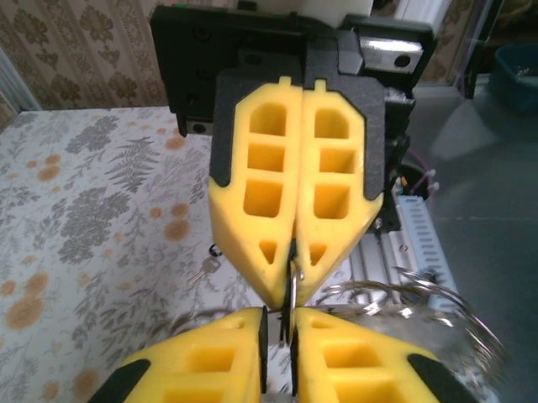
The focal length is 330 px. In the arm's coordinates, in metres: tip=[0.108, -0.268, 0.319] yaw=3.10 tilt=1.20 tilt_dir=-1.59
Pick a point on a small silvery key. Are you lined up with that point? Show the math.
Small silvery key: at (207, 267)
Where the gripper would land if lowered straight down: (278, 321)
Offset right in the image ≈ -0.115 m
Offset up in the image ≈ 0.207 m
Image right, in the arm's axes = (cos(yaw), sin(yaw)) = (cos(3.10), sin(3.10)) = (-0.999, 0.042)
Image up, in the arm's axes = (-sin(yaw), cos(yaw)) = (-0.042, -0.999)
Move = offset right × image right + offset up × image up = -0.115 × (-0.999, 0.042) + 0.207 × (-0.042, -0.999) = (0.106, -0.212) m
Target = tip + move = (0.108, -0.268) + (0.106, -0.212) = (0.214, -0.480) m
Length of the move = √(0.106² + (-0.212)²) = 0.237 m
Lined up (within 0.02 m)? 0.237 ≥ 0.02, so no
